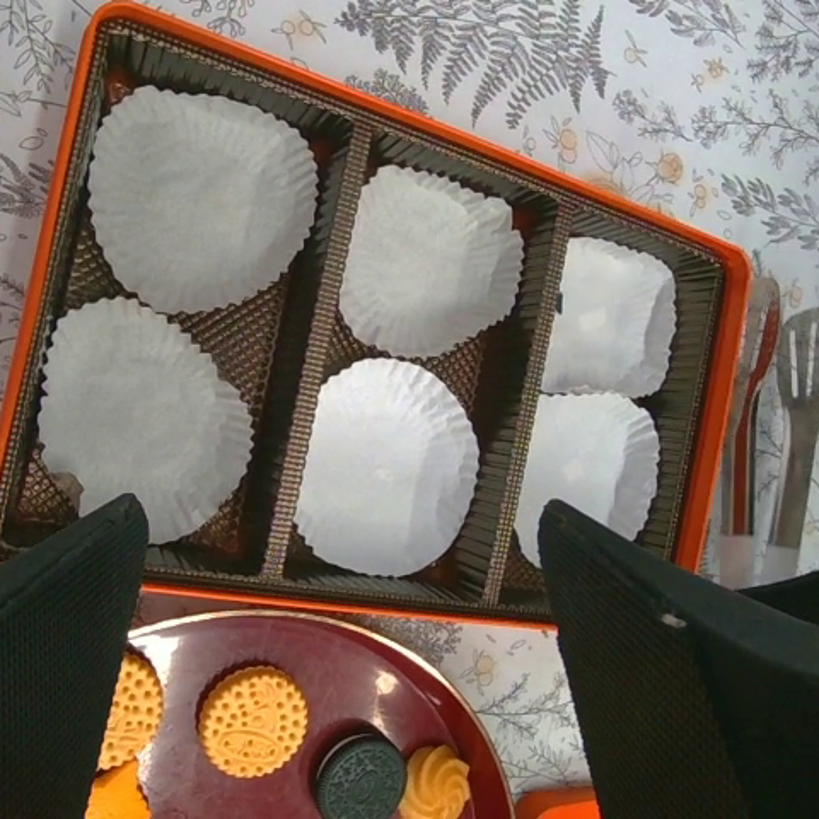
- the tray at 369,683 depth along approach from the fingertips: 4.7 centimeters.
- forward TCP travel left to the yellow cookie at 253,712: 2.5 centimeters.
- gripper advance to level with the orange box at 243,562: 6.6 centimeters.
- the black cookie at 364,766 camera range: 34.1 centimeters.
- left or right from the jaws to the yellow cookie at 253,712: Left.
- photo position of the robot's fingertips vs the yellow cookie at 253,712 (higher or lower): Higher.
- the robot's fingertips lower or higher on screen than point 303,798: Higher.
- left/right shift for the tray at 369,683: 0.9 centimeters right.
